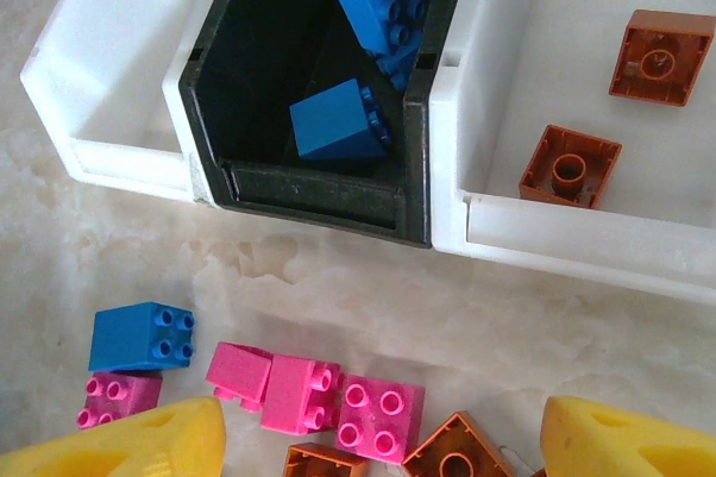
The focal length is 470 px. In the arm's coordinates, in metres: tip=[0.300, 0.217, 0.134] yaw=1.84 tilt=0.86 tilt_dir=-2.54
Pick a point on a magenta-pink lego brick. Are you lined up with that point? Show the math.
Magenta-pink lego brick: pixel (382, 412)
Going straight down, the gripper lands at: (474, 417)
Offset right in the image: about -0.038 m
Offset up in the image: about 0.002 m
Image right, in the arm's axes = (cos(yaw), sin(yaw)) = (cos(1.84), sin(1.84)) = (-0.266, 0.964)
Image up, in the arm's axes = (-sin(yaw), cos(yaw)) = (-0.964, -0.266)
Move = offset right * image right + offset up * image up = -0.038 * (-0.266, 0.964) + 0.002 * (-0.964, -0.266) = (0.008, -0.037) m
New position = tip + move = (0.300, 0.217) + (0.008, -0.037) = (0.308, 0.180) m
Length of the move = sqrt(0.008^2 + (-0.037)^2) = 0.038 m
Lined up (within 0.02 m)? 0.038 >= 0.02, so no
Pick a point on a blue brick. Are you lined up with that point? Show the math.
Blue brick: pixel (146, 334)
Going straight down, the gripper lands at: (474, 417)
Offset right in the image: about -0.159 m
Offset up in the image: about 0.039 m
Image right, in the arm's axes = (cos(yaw), sin(yaw)) = (cos(1.84), sin(1.84)) = (-0.266, 0.964)
Image up, in the arm's axes = (-sin(yaw), cos(yaw)) = (-0.964, -0.266)
Move = offset right * image right + offset up * image up = -0.159 * (-0.266, 0.964) + 0.039 * (-0.964, -0.266) = (0.005, -0.164) m
New position = tip + move = (0.300, 0.217) + (0.005, -0.164) = (0.305, 0.053) m
Length of the move = sqrt(0.005^2 + (-0.164)^2) = 0.164 m
Lined up (within 0.02 m)? 0.164 >= 0.02, so no
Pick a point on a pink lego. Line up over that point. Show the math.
Pink lego: pixel (117, 396)
Going straight down, the gripper lands at: (474, 417)
Offset right in the image: about -0.181 m
Offset up in the image: about 0.009 m
Image right, in the arm's axes = (cos(yaw), sin(yaw)) = (cos(1.84), sin(1.84)) = (-0.266, 0.964)
Image up, in the arm's axes = (-sin(yaw), cos(yaw)) = (-0.964, -0.266)
Move = offset right * image right + offset up * image up = -0.181 * (-0.266, 0.964) + 0.009 * (-0.964, -0.266) = (0.039, -0.177) m
New position = tip + move = (0.300, 0.217) + (0.039, -0.177) = (0.339, 0.040) m
Length of the move = sqrt(0.039^2 + (-0.177)^2) = 0.181 m
Lined up already (within 0.02 m)? 0.181 >= 0.02, so no
